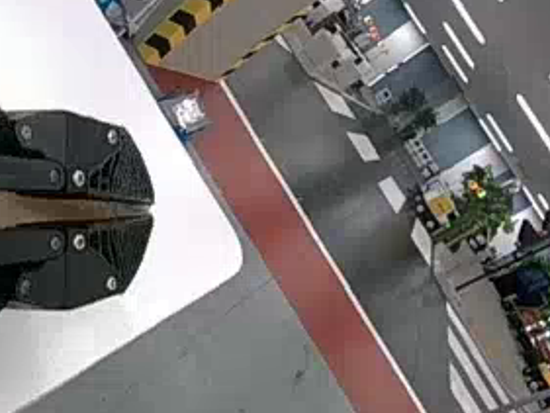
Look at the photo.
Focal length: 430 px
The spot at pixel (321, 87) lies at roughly 7.22 m from the camera.
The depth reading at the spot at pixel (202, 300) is 1.66 m.
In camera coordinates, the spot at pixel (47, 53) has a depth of 0.34 m.
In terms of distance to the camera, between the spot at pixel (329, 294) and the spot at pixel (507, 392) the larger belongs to the spot at pixel (507, 392).
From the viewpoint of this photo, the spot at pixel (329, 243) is 3.29 m away.
